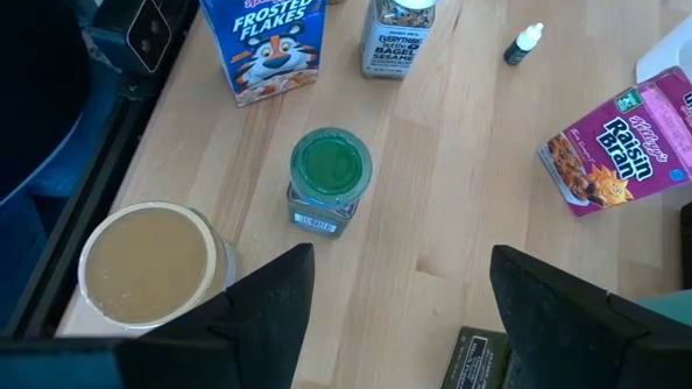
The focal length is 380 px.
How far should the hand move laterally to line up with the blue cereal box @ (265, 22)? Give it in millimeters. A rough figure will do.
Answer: left 78
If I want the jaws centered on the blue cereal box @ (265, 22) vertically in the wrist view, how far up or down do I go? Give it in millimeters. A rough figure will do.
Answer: up 76
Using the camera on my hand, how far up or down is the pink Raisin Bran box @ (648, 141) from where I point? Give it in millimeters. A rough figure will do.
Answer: up 3
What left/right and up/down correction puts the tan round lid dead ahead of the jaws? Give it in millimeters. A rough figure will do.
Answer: left 113, down 35
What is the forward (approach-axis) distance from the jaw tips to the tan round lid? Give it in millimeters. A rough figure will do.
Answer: 53
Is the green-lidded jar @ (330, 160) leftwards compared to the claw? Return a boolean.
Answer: True
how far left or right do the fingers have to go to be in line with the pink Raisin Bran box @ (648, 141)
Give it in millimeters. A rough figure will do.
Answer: right 174
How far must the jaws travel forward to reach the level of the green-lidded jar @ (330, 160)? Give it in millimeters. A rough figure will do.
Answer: 104
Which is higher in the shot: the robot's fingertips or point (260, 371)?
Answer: The robot's fingertips
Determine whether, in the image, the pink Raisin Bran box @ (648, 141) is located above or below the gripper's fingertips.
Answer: Above
